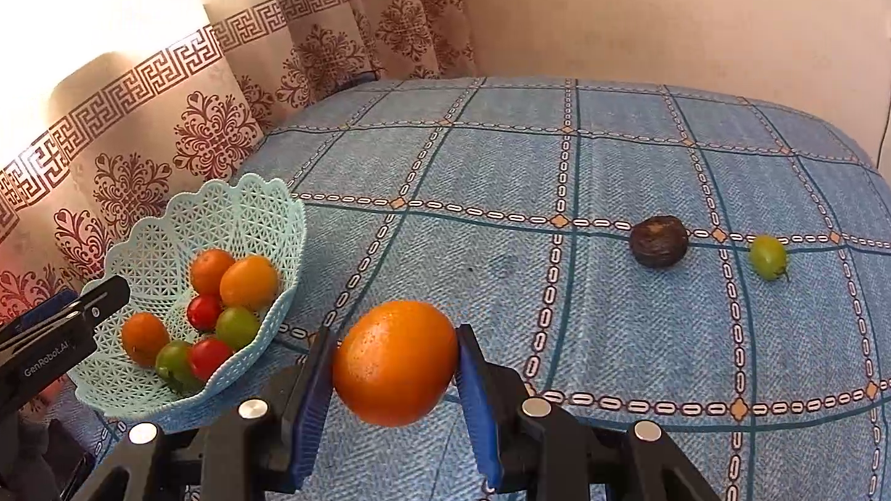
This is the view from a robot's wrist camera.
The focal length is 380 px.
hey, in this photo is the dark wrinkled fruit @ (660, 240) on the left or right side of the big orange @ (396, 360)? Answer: right
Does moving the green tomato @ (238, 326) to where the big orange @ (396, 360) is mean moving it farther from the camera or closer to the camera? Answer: closer
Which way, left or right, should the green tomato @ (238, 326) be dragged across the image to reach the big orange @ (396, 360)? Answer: right
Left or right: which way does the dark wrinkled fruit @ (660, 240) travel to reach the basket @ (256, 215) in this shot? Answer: left
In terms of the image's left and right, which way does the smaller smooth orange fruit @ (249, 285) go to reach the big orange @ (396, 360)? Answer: right
